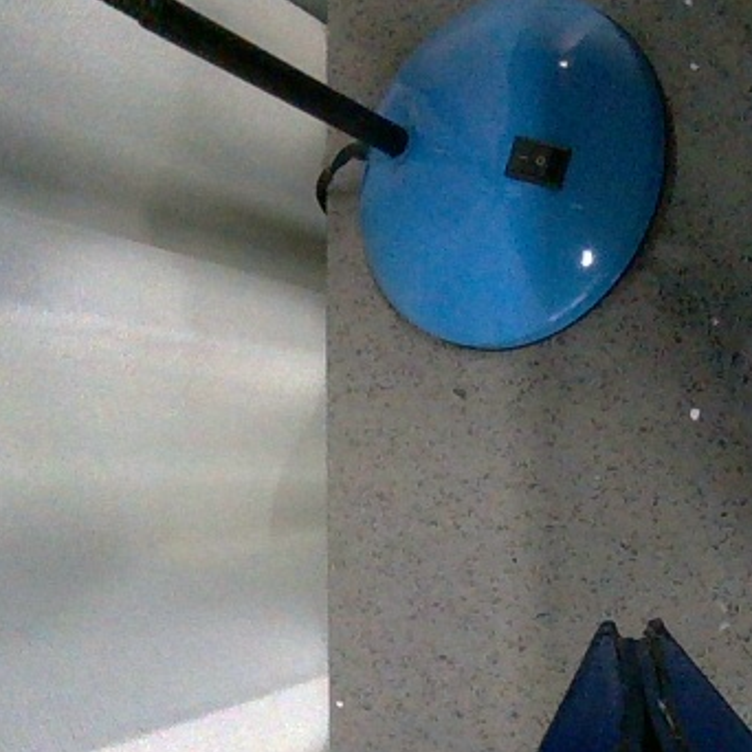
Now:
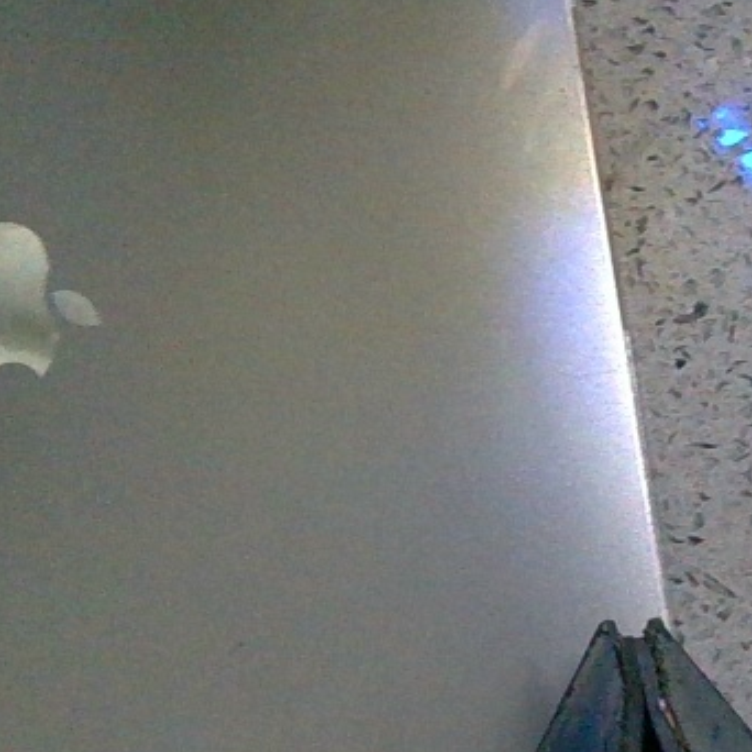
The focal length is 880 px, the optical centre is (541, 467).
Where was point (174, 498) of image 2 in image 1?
out of view
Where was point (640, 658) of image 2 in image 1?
on the gripper
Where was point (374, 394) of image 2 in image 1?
out of view
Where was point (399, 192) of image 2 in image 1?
out of view
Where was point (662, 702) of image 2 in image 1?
on the gripper
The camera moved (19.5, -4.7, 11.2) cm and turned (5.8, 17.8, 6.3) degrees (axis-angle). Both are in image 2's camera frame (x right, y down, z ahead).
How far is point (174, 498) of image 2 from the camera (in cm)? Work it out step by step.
Match in image 1: out of view, so can't triangulate
Estimated depth: about 13.9 cm
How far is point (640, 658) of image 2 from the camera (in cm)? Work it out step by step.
Match in image 1: it moves with the camera, so can't triangulate
Estimated depth: about 9.0 cm
